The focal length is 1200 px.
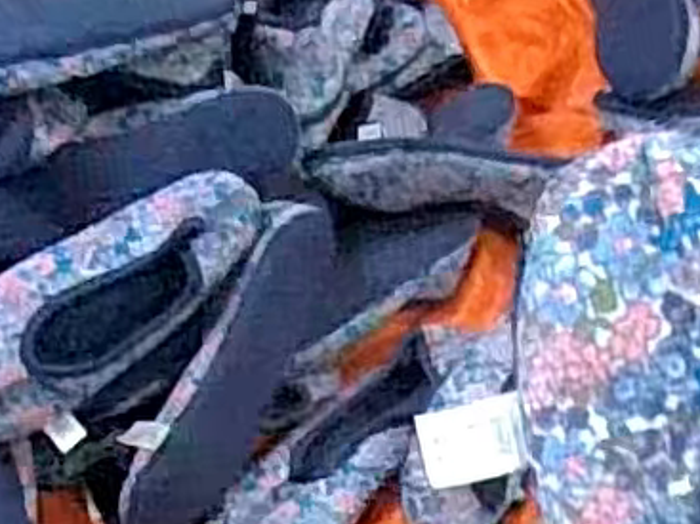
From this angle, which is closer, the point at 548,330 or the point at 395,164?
the point at 548,330

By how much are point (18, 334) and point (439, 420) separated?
21.11 inches

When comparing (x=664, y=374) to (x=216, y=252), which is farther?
(x=216, y=252)

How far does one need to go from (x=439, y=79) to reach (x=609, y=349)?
2.415 feet

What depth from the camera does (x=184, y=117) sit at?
875 millimetres

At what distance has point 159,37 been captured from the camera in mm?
847

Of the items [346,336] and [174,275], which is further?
[346,336]

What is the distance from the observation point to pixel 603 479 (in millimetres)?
307

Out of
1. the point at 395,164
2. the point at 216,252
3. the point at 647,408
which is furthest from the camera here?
the point at 395,164

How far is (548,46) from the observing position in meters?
1.127

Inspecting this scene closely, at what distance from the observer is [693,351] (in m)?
0.311

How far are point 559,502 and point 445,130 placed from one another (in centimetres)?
74.5

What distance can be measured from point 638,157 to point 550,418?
7.6 centimetres

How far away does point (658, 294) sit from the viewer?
315mm

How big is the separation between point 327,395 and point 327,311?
0.210 feet

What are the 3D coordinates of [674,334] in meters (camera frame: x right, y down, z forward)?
(0.086, 0.019, 0.312)

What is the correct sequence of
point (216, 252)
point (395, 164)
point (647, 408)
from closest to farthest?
1. point (647, 408)
2. point (216, 252)
3. point (395, 164)

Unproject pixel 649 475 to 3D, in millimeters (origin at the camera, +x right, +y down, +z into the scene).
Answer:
(77, 55, 304)

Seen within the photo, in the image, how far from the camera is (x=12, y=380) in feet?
2.625

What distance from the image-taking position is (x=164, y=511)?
84.3 cm

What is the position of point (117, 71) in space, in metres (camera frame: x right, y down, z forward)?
(-0.158, -0.130, 0.841)

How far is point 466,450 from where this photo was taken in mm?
321

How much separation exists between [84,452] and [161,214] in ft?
0.644
